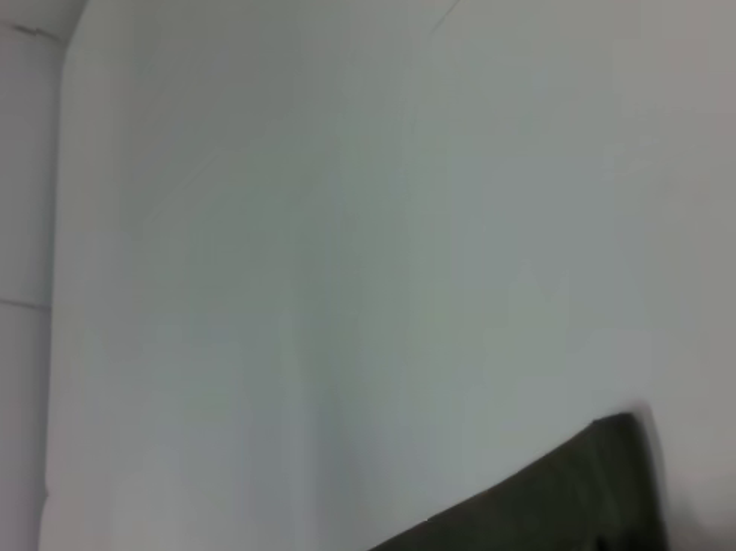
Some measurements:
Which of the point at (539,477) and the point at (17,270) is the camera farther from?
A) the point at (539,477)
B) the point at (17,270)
B)
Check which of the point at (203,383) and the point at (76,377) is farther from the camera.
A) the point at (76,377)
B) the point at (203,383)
A)
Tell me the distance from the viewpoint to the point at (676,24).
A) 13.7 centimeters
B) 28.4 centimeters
B)
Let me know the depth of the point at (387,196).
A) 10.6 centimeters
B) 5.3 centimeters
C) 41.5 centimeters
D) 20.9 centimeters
C)
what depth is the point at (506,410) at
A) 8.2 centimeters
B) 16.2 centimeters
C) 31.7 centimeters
C)
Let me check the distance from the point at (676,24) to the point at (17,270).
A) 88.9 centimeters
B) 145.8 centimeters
A)
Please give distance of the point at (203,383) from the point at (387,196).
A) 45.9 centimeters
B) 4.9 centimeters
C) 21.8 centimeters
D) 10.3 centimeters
C)
